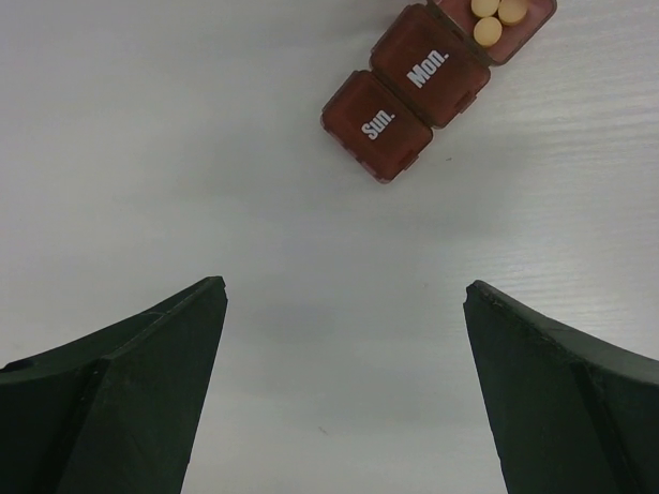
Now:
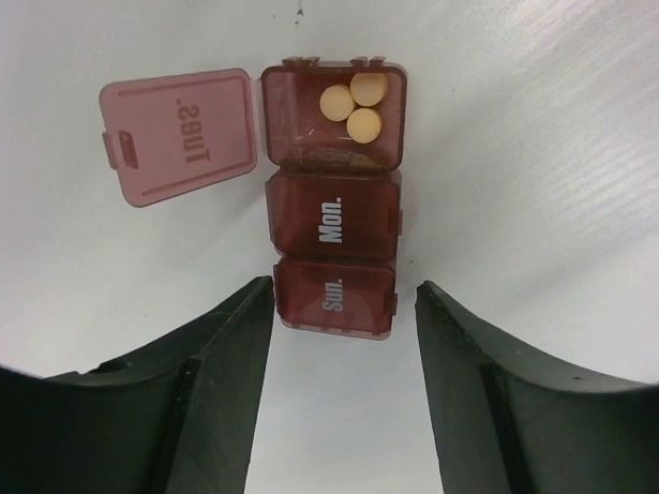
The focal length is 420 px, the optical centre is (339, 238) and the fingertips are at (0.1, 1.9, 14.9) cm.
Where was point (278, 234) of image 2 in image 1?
[382, 48]
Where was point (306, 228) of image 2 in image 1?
[406, 60]
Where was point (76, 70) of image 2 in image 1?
out of view
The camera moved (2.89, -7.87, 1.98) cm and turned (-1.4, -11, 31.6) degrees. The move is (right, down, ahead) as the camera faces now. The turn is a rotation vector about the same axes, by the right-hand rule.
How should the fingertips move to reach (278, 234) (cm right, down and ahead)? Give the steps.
Same point in image 1: (382, 48)
Lens distortion: small
Corrected for the turn = (382, 48) rotated by (1.4, 11, -31.6) degrees = (349, 17)
Shift in y = 17 - 234 = -217 px
Pixels from centre = 17 - 238 = -221 px
Depth = (focal length × move down - pixels from centre × move ahead) / shift = (420 × (-7.87) - (-221) × 1.98) / (-217) = (-3305.4 - (-437.58)) / (-217) = -2867.82 / (-217) = 13.2 cm
Right of the camera = (x - centre x) × depth / focal length = (278 - 339) × 13.2 / 420 = -1.9 cm
Down from the camera = (y - centre y) × depth / focal length = (234 - 238) × 13.2 / 420 = -0.1 cm
Offset = (right, down, depth) - fingertips = (-1.9, -0.1, 13.2) - (0.1, 1.9, 14.9) = (-2.0, -2.0, -1.7) cm
Between the fingers? no
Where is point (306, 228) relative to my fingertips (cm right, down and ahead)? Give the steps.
Same point in image 1: (406, 60)
Lens distortion: small
Corrected for the turn = (406, 60) rotated by (1.4, 11, -31.6) degrees = (377, 12)
Shift in y = 12 - 228 = -216 px
Pixels from centre = 12 - 238 = -226 px
Depth = (focal length × move down - pixels from centre × move ahead) / shift = (420 × (-7.87) - (-226) × 1.98) / (-216) = (-3305.4 - (-447.48)) / (-216) = -2857.92 / (-216) = 13.2 cm
Right of the camera = (x - centre x) × depth / focal length = (306 - 339) × 13.2 / 420 = -1.0 cm
Down from the camera = (y - centre y) × depth / focal length = (228 - 238) × 13.2 / 420 = -0.3 cm
Offset = (right, down, depth) - fingertips = (-1.0, -0.3, 13.2) - (0.1, 1.9, 14.9) = (-1.1, -2.2, -1.7) cm
Between the fingers? no
